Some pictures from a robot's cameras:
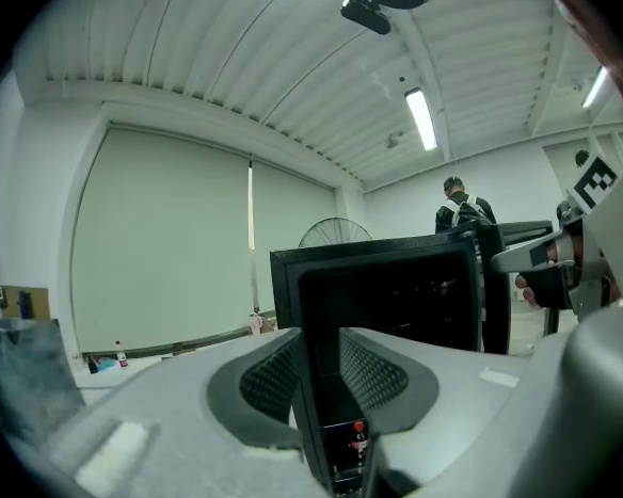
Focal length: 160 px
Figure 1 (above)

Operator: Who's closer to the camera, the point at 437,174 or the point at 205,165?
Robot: The point at 205,165.
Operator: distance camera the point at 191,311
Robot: Approximately 1.19 meters.
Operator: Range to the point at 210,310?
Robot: Approximately 1.32 meters.
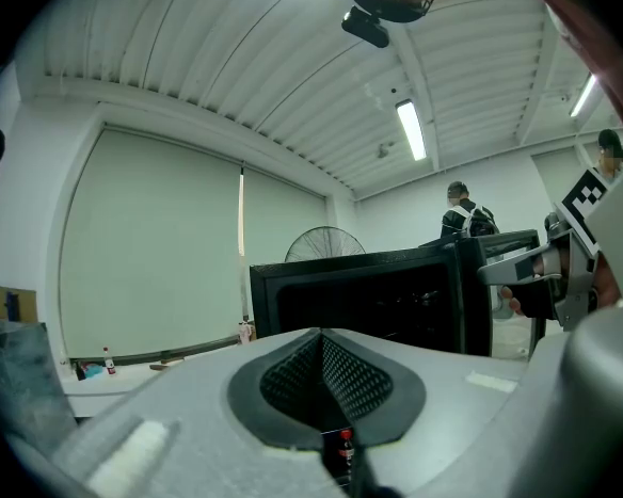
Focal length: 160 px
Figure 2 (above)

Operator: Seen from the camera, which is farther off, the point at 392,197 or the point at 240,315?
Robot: The point at 392,197.
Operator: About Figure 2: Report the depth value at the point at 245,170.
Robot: Approximately 1.86 meters.
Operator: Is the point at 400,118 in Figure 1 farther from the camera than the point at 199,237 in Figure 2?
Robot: Yes.
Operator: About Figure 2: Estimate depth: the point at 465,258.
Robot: Approximately 0.22 meters.
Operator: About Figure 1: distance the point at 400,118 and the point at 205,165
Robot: Approximately 2.47 meters.
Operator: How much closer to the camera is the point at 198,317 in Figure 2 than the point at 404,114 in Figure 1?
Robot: 0.31 meters.
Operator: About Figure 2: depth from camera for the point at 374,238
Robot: Approximately 3.17 meters.
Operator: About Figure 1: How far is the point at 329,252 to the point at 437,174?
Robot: Approximately 3.40 meters.
